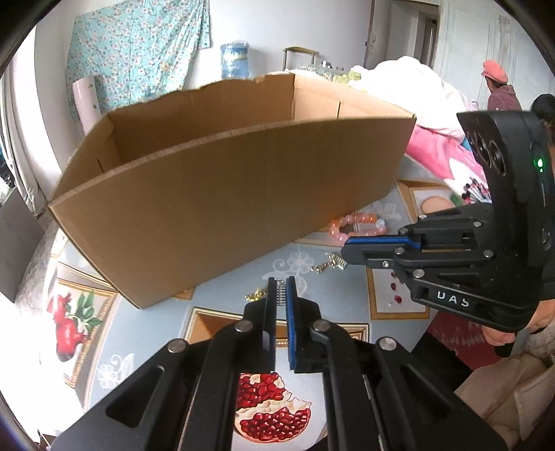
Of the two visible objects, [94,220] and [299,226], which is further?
[299,226]

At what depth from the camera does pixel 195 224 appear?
0.113 m

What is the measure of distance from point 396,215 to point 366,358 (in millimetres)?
204

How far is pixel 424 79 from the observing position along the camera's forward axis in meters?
0.394

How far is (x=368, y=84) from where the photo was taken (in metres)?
0.474

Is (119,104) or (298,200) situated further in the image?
(119,104)

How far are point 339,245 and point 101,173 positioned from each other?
23.0 centimetres

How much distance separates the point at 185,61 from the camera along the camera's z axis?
49.19 inches

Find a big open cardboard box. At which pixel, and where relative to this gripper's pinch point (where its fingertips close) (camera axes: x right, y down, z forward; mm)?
(222,204), offset (-30, -51, -16)

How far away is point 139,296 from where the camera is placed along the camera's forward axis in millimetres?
127

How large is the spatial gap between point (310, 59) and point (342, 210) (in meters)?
2.390

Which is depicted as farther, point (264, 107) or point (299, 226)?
point (264, 107)

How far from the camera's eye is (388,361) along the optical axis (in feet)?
0.180

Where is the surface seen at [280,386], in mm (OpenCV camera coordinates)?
(2, 99, 112)

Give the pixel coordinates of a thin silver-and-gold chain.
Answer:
(327, 264)

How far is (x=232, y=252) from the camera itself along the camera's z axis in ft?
0.494

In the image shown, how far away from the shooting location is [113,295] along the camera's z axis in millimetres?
142

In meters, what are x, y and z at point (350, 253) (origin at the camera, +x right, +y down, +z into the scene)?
(0.056, 0.015, 0.156)

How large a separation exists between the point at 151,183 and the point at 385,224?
217 millimetres
